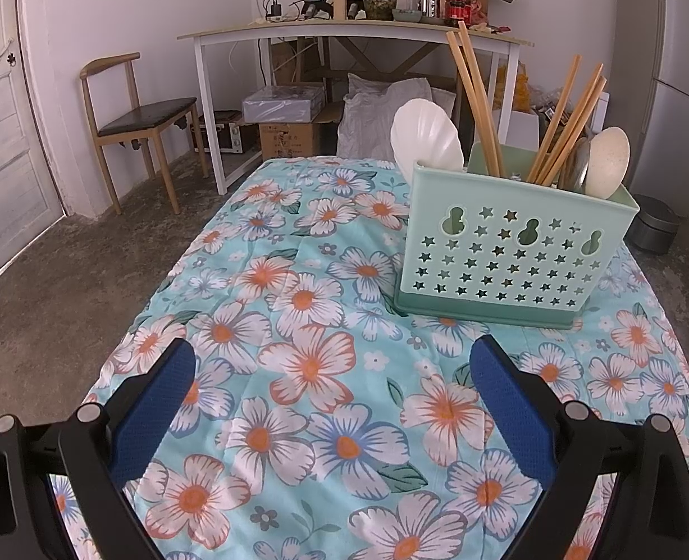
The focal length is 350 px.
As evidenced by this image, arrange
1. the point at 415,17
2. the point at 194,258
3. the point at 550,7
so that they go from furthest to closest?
the point at 550,7 → the point at 415,17 → the point at 194,258

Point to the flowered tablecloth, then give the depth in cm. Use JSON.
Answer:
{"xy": [309, 371], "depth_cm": 24.9}

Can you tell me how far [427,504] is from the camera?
0.177 m

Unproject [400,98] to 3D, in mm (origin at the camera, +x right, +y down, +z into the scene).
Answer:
(257, -802, 1368)

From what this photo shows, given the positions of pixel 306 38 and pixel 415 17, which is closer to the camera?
pixel 415 17

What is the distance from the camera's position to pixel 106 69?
1.068 meters

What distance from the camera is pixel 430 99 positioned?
4.563 feet

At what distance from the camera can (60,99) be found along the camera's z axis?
921mm

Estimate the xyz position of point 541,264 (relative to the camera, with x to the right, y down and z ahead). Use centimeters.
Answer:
(15.6, -0.9, 24.3)

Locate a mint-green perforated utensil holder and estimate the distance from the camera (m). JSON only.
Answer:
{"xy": [511, 253], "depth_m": 0.242}

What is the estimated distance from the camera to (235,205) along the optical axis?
440 millimetres

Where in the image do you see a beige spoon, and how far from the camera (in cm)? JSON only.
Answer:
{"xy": [606, 160], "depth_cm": 18.2}

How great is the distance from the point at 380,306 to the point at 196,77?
2.035 meters

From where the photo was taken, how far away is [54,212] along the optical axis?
4.071 feet

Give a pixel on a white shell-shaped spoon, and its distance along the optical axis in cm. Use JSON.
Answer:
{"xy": [424, 135], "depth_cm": 21.1}

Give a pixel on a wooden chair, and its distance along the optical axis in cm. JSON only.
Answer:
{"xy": [134, 124], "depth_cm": 107.7}

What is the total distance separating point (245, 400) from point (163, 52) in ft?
6.309

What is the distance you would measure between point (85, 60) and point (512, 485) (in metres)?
1.807

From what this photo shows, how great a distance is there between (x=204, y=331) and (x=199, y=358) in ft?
0.077

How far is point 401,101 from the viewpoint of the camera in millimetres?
1383

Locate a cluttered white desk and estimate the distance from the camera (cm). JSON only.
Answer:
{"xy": [332, 30], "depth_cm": 85.9}

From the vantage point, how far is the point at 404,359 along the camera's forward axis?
257 millimetres

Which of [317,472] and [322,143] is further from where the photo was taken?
[322,143]
